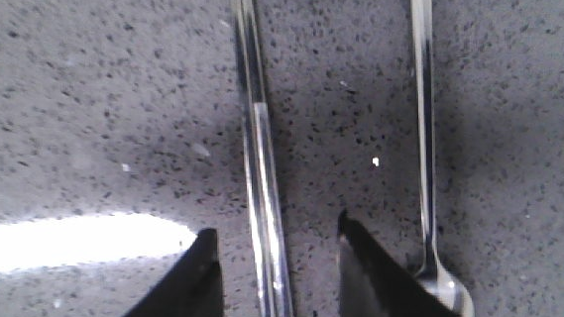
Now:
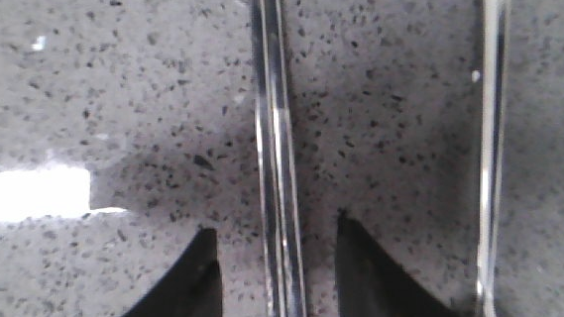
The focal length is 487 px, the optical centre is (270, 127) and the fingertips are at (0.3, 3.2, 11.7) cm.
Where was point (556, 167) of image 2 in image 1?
[483, 142]
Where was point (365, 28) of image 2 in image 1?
[323, 39]
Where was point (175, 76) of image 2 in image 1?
[176, 82]
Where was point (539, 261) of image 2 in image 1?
[477, 220]
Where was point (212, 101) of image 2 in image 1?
[206, 100]
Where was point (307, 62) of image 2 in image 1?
[279, 67]
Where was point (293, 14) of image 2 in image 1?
[267, 30]
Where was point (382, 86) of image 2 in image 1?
[339, 83]
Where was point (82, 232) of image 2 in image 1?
[104, 209]
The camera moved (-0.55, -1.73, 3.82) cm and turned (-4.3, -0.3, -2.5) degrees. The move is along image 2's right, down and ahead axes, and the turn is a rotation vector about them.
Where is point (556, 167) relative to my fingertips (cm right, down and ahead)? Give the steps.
Same point in image 1: (483, 142)
Lens distortion: small
Without the rotation = (483, 142) rotated by (4.3, 0.3, 2.5) degrees = (486, 115)
Shift in x = 486 − 556 = -70 px
Pixels from centre = 486 − 270 = 216 px
Depth = (focal length × move right − pixels from centre × move ahead) ÷ shift = (487 × (-0.55) − 216 × 3.82) ÷ (-70) = (-267.85 − 825.12) ÷ (-70) = -1092.97 ÷ (-70) = 15.6 cm
Right of the camera = (x − centre x) × depth ÷ focal length = (556 − 270) × 15.6 ÷ 487 = 9.2 cm
Down from the camera = (y − centre y) × depth ÷ focal length = (167 − 127) × 15.6 ÷ 487 = 1.3 cm
Offset = (right, down, depth) − fingertips = (9.2, 1.3, 15.6) − (0.3, 3.2, 11.7) = (8.9, -1.9, 3.9) cm
If I closed now, would that point be between the fingertips? no
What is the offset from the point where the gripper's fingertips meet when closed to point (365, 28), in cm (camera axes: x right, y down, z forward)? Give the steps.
Same point in image 1: (323, 39)
Lens distortion: small
Without the rotation = (323, 39) rotated by (4.3, 0.3, 2.5) degrees = (331, 3)
Shift in x = 331 − 365 = -34 px
Pixels from centre = 331 − 270 = 61 px
Depth = (focal length × move right − pixels from centre × move ahead) ÷ shift = (487 × (-0.55) − 61 × 3.82) ÷ (-34) = (-267.85 − 233.02) ÷ (-34) = -500.87 ÷ (-34) = 14.7 cm
Right of the camera = (x − centre x) × depth ÷ focal length = (365 − 270) × 14.7 ÷ 487 = 2.9 cm
Down from the camera = (y − centre y) × depth ÷ focal length = (28 − 127) × 14.7 ÷ 487 = -3.0 cm
Offset = (right, down, depth) − fingertips = (2.9, -3.0, 14.7) − (0.3, 3.2, 11.7) = (2.6, -6.2, 3.0) cm
If I closed now, would that point be between the fingertips? no
